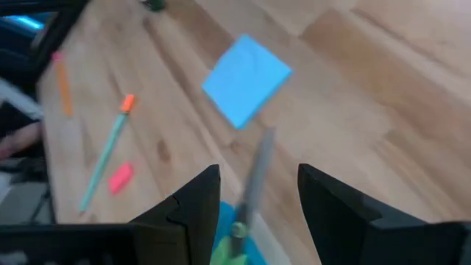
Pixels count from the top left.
> A caption banner slides in from one edge of the photo. From which edge, bottom or top, must it come to cover the green-handled scissors before the blue notepad?
bottom
> Turn the image upside down: which of the green-handled scissors or the blue notepad would now appear lower?
the blue notepad
